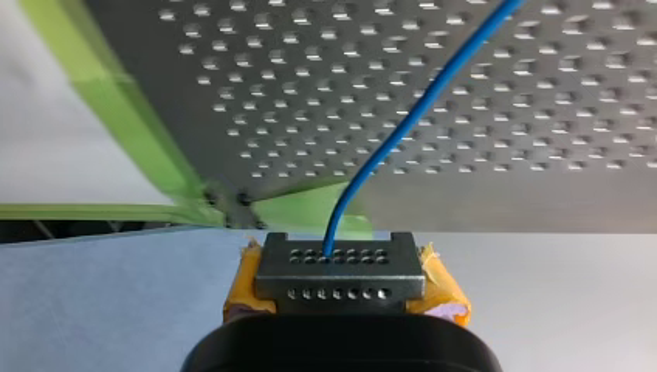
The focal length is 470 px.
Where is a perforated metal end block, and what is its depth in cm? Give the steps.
Location: (363, 281)
Endpoints: (257, 272), (422, 272)
Size in pixels = 422 − 257 = 165 px
Real size ≈ 3.9 cm
Depth = focal length × real size / size in pixels = 470 × 3.9 / 165 = 11.1 cm
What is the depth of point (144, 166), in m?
0.346
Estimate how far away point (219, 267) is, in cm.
43.2
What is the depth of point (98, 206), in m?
0.416
